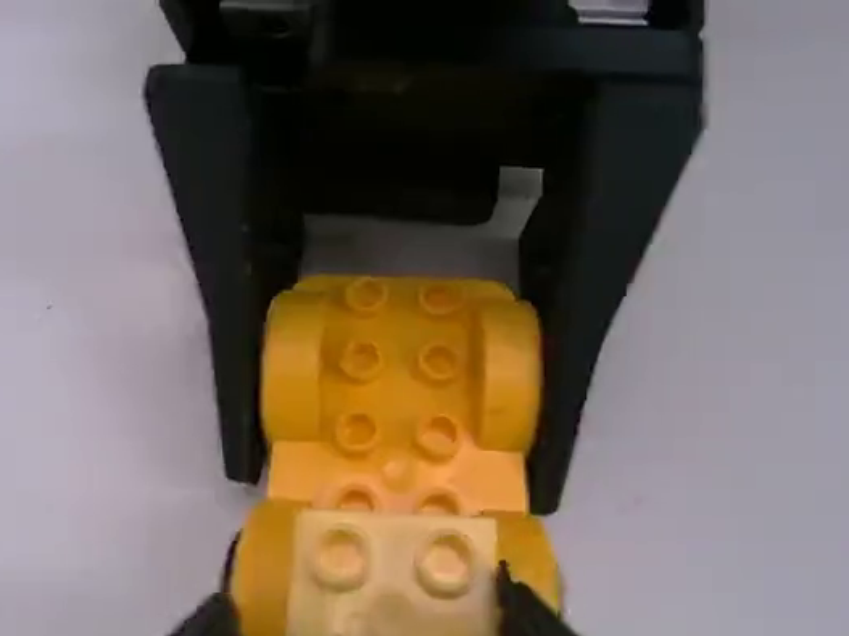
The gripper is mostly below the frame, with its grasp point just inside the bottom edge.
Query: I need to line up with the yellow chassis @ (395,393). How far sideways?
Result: Right 0.006 m
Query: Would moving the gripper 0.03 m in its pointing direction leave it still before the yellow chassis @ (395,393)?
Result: Yes
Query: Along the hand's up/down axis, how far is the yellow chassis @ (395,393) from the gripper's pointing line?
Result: Up 0.017 m
